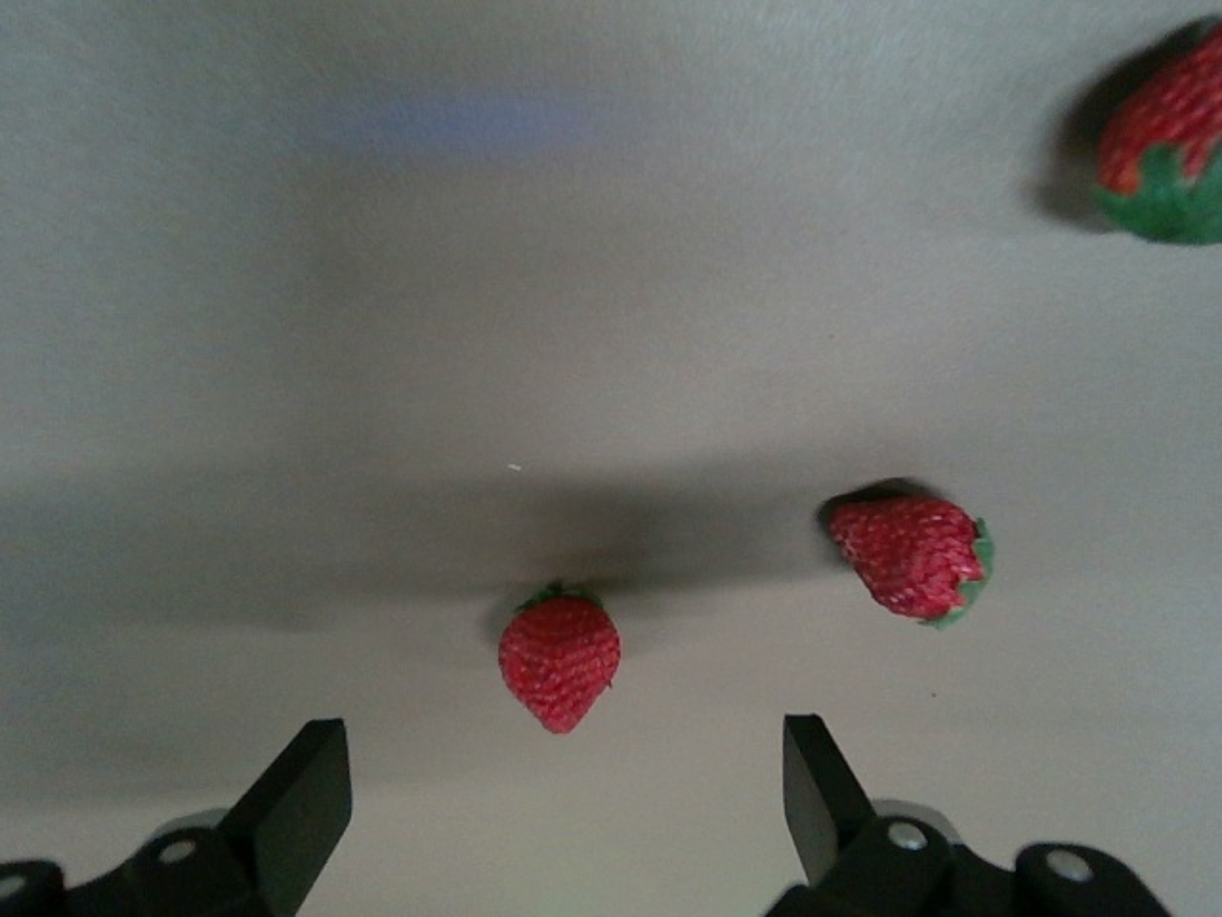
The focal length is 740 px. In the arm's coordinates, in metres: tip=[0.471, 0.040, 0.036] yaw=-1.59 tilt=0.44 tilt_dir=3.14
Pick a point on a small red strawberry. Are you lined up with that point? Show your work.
Small red strawberry: at (562, 640)
Spot straight below the gripper: (570, 640)
Error right in the picture ≈ -0.002 m
Error up in the picture ≈ 0.000 m
Picture right, in the arm's axes = (cos(yaw), sin(yaw)) = (cos(-1.59), sin(-1.59)) = (-0.019, -1.000)
Picture up, in the arm's axes = (-sin(yaw), cos(yaw)) = (1.000, -0.019)
Move = error right · picture right + error up · picture up = -0.002 · (-0.019, -1.000) + 0.000 · (1.000, -0.019) = (0.000, 0.002) m
Target = tip + move = (0.471, 0.040) + (0.000, 0.002) = (0.471, 0.042) m
Length of the move = √(0.000² + 0.002²) = 0.002 m
Lined up (within 0.02 m)? 0.002 < 0.02, so yes
